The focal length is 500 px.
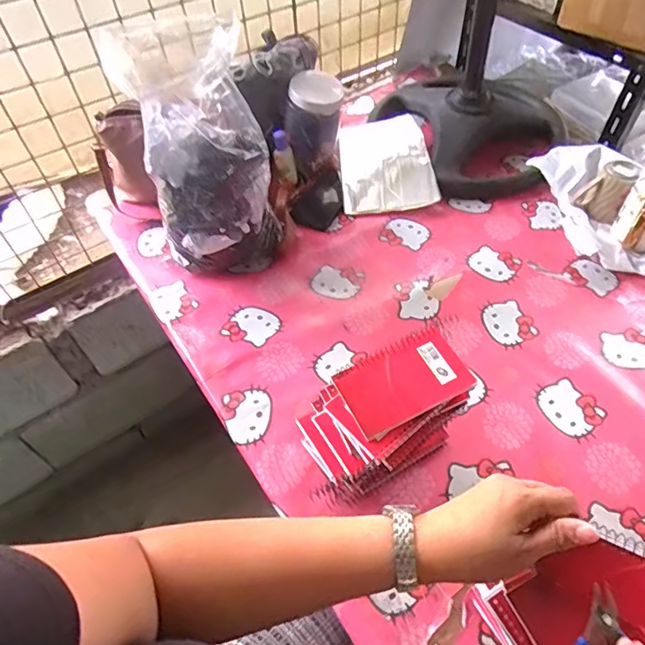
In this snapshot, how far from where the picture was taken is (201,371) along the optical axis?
719 mm

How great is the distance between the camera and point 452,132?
0.97 metres

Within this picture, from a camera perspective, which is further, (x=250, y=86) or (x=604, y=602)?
(x=250, y=86)

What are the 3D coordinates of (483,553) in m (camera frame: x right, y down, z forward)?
(0.114, 0.163, 0.340)

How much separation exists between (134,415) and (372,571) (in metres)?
1.05

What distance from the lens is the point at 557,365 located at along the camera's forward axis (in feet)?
2.24

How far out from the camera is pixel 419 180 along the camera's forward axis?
36.21 inches

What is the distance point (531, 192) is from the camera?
3.035 ft

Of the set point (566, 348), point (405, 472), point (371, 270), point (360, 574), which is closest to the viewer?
point (360, 574)

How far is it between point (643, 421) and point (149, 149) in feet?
2.40

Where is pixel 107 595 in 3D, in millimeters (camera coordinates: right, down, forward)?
(-124, 159, 290)

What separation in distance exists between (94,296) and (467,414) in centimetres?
82.4

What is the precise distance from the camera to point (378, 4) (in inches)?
43.42

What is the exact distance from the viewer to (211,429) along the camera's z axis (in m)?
1.43

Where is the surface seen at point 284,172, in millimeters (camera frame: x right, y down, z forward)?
(-65, -261, 885)

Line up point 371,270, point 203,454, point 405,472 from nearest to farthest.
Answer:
1. point 405,472
2. point 371,270
3. point 203,454

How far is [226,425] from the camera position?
65.6 cm

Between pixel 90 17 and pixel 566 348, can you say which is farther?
pixel 90 17

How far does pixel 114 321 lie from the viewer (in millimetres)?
1086

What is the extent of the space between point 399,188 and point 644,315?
456 mm

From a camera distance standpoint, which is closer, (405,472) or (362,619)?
(362,619)

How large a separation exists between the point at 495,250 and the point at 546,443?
0.34 metres

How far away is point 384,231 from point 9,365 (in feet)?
2.50
